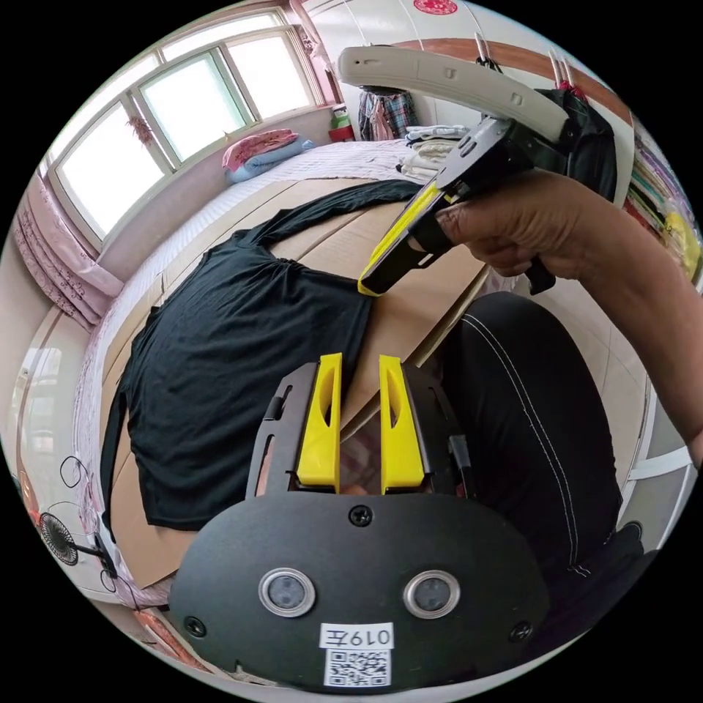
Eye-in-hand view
Question: Is it the point at (517, 398) or the point at (183, 374) that's closer to the camera? Tell me briefly.
Answer: The point at (517, 398) sits closer.

Question: The point at (359, 329) or the point at (328, 287), which one's closer? Tell me briefly.
Answer: The nearer one is the point at (359, 329).

Question: Which one is closer to the lens, the point at (491, 452) or the point at (320, 187), in this image? Tell me briefly.
Answer: Closer: the point at (491, 452)

Question: What's the camera depth reading for the point at (271, 239)? Measure in cm. Tell me briefly.
Answer: I'd say 49.6 centimetres.

